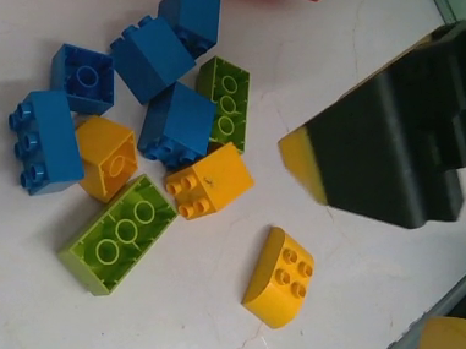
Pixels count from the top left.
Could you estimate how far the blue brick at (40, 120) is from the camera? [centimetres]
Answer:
23.8 centimetres
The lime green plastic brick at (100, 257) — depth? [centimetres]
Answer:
25.6 centimetres
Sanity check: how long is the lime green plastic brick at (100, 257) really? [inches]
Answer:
2.6 inches
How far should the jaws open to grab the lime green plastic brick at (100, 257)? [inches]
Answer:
1.2 inches
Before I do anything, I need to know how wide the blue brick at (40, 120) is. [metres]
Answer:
0.033 metres
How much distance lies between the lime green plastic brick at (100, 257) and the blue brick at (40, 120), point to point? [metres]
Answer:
0.078 metres
